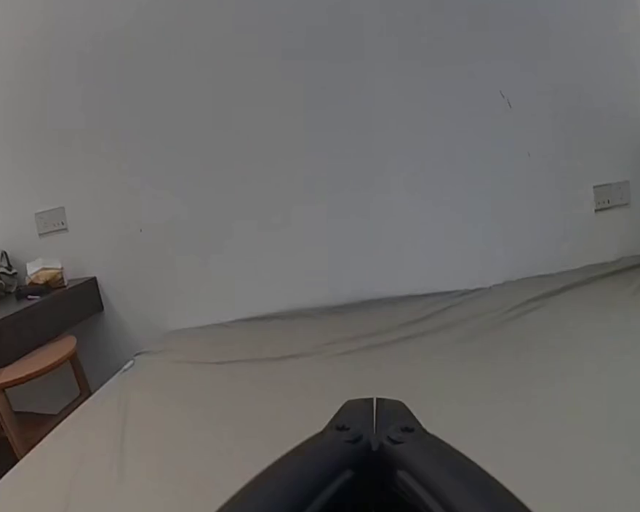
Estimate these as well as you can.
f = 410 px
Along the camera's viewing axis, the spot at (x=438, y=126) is 129.1 cm out.
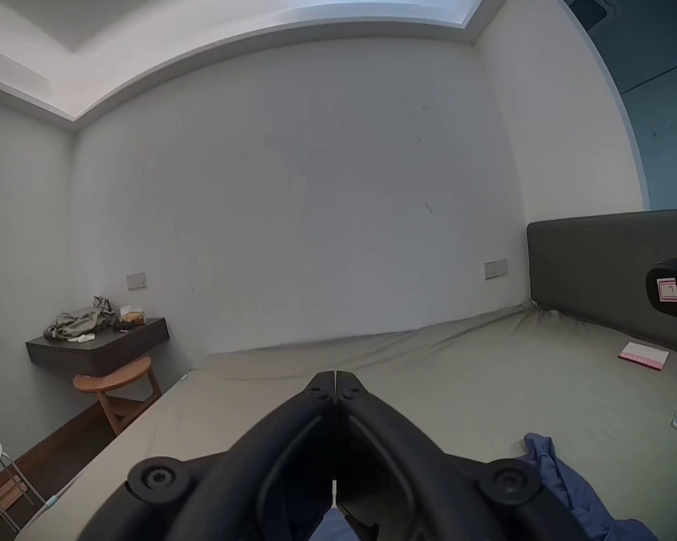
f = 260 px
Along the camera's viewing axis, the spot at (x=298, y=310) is 133.5 cm out.
